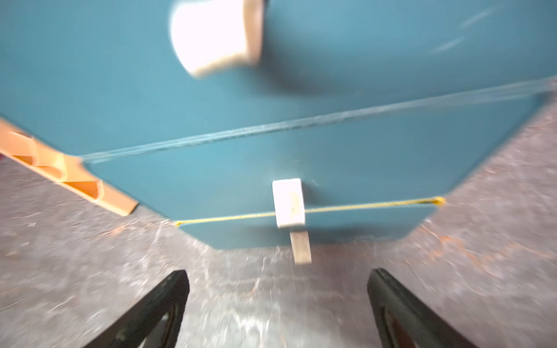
Do we move right or left to line up with the yellow strip at pixel (438,201)? Return JSON.
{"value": "right"}
if the hand moves 0.02 m straight ahead, does it still fall short of the yellow strip at pixel (438,201)
Return JSON.
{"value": true}
